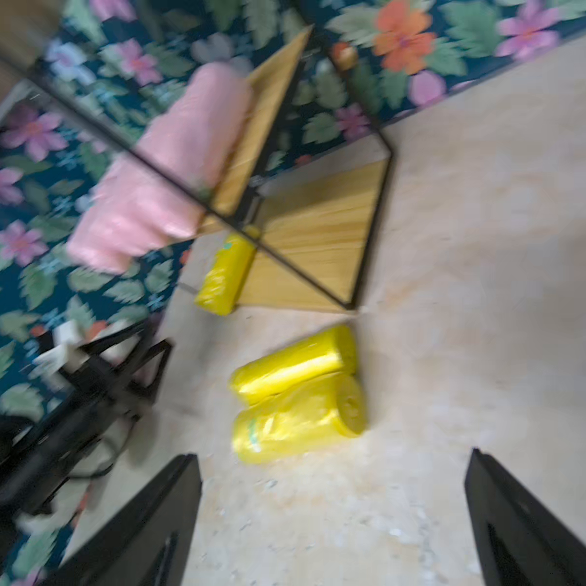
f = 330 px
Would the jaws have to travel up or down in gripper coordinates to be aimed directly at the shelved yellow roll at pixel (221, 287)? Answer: In the gripper's frame, the vertical direction toward the shelved yellow roll at pixel (221, 287) is down.
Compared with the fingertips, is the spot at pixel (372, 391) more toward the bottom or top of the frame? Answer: The spot at pixel (372, 391) is nearer the top of the frame than the fingertips.
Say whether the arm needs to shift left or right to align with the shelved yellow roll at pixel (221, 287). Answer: Horizontally, the shelved yellow roll at pixel (221, 287) is offset from the gripper to the left.
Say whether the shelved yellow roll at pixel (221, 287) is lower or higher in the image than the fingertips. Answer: In the image, the shelved yellow roll at pixel (221, 287) appears higher than the fingertips.
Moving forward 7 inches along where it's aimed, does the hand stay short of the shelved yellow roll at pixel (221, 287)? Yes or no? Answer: yes
